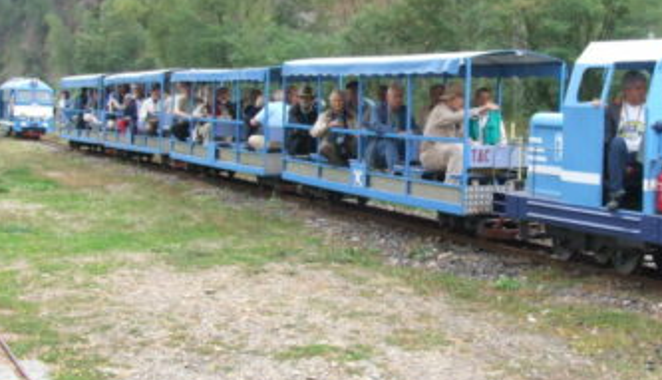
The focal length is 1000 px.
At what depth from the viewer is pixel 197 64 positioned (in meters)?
52.6

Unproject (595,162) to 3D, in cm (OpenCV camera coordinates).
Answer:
(326, -34, 1216)

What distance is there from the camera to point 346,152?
1878 centimetres

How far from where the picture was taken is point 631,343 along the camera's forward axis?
9.35 m

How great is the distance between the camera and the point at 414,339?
9.61m

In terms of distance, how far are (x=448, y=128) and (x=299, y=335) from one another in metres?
6.30

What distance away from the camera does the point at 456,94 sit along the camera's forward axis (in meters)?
15.3

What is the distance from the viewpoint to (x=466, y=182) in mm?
14428

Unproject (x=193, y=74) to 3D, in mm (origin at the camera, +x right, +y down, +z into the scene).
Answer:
(-3525, -2993, 26291)

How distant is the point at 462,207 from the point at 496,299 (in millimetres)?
3081

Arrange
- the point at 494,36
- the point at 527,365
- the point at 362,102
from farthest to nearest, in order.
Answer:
the point at 494,36
the point at 362,102
the point at 527,365

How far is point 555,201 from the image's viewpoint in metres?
12.9

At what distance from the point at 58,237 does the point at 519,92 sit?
27.5ft

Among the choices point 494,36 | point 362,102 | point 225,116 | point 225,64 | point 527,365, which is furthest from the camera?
point 225,64

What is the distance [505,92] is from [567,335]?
12547mm

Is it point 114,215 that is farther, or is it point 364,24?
point 364,24

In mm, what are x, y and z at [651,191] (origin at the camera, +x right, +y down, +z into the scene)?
(3707, 26, 11374)

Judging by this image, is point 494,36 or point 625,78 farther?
point 494,36

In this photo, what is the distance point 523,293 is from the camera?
1171 centimetres

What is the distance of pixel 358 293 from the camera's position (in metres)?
11.8

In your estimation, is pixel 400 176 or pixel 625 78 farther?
pixel 400 176

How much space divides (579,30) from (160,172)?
13134 millimetres

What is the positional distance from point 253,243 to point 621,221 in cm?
599
